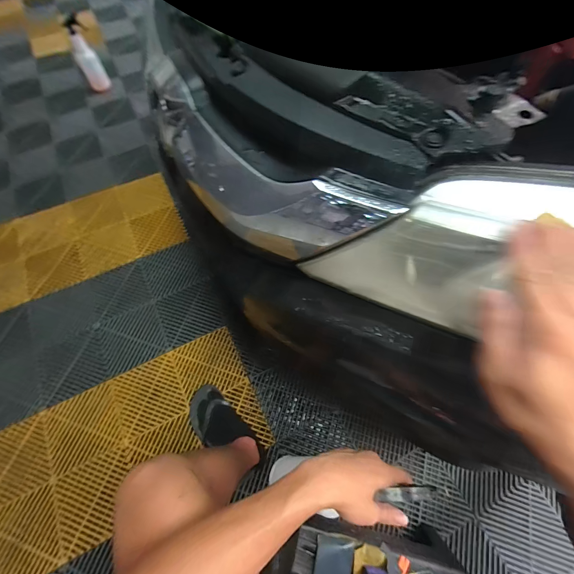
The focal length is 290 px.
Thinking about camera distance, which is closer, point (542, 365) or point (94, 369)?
point (542, 365)

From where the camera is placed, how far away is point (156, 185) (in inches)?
50.12

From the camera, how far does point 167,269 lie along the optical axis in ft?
3.621

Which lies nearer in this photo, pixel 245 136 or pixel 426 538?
pixel 245 136

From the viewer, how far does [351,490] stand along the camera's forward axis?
344 millimetres

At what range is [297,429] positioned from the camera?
858 mm

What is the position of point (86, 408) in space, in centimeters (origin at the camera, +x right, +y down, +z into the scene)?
(-62.5, 37.8, 89.3)

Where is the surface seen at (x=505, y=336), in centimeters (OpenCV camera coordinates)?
(16.3, 3.7, 21.3)

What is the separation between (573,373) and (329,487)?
0.890 ft

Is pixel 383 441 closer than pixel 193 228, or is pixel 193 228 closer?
pixel 383 441

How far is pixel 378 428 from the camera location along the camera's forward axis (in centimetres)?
86.8

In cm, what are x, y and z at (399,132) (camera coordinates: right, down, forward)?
(11.2, -15.5, 28.6)

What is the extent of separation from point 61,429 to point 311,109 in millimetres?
1091

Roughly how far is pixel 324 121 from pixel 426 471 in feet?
3.092

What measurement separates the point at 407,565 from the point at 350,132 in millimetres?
793

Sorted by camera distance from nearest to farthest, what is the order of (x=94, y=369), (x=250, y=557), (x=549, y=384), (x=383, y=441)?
1. (x=549, y=384)
2. (x=250, y=557)
3. (x=383, y=441)
4. (x=94, y=369)

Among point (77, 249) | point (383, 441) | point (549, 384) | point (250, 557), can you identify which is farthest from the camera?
point (77, 249)

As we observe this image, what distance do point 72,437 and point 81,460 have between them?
2.93 inches

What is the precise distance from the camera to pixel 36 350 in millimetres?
976

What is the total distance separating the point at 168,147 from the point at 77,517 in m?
0.971

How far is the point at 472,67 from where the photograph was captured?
33.0 cm

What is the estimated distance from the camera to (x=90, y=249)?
1161 millimetres

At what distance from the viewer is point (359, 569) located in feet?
1.854
